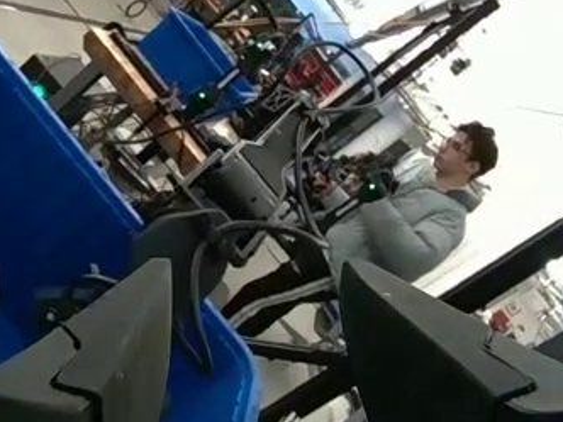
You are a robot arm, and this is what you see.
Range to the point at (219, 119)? 207.9 cm
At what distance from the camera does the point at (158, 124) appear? 184.3 cm
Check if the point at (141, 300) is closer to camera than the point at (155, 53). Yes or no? Yes
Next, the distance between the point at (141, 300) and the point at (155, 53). 217.5 cm
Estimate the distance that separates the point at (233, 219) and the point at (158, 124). 143.0 cm
